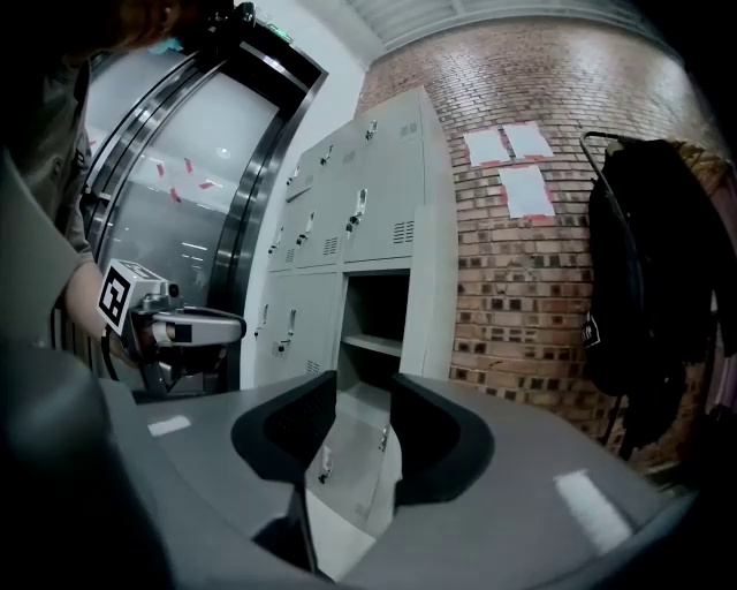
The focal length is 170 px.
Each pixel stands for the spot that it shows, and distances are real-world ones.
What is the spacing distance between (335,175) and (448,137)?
778 millimetres

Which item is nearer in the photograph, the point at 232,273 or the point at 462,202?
the point at 462,202

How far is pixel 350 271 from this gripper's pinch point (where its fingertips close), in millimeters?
452

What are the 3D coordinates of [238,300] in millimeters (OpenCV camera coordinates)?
(-684, 55, 800)

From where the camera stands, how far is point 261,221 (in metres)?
0.872

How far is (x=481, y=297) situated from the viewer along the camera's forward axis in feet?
2.147

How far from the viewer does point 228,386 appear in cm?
72.1

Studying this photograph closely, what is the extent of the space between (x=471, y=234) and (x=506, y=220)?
0.557 ft

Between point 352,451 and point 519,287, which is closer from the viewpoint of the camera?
point 352,451

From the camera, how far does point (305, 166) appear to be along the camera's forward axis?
35.39 inches

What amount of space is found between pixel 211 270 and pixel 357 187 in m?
0.952

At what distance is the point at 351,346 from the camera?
590 millimetres

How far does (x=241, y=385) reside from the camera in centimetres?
78.3

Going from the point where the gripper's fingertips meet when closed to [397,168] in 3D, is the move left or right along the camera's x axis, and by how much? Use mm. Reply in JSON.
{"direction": "right", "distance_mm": 104}

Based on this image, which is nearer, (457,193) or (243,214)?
(457,193)

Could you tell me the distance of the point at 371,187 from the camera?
1.811 ft

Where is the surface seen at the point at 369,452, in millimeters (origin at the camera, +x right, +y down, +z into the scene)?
(3, 454, 382)

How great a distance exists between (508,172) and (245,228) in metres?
1.390

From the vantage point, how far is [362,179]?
23.07 inches

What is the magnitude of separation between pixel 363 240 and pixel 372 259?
8.1 cm

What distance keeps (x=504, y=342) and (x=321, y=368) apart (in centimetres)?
70.2

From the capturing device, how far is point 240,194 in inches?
35.27

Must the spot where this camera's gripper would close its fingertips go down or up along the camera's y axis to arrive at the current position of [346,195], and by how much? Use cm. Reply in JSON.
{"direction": "up", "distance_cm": 42.0}

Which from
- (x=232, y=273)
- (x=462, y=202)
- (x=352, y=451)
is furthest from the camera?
(x=232, y=273)

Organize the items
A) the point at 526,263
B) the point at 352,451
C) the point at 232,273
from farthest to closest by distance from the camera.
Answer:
the point at 232,273 → the point at 526,263 → the point at 352,451

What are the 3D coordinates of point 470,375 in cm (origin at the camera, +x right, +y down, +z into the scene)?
(43.1, 35.9, 62.9)

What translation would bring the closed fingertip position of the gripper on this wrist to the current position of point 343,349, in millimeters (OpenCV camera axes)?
(-74, 146, 452)
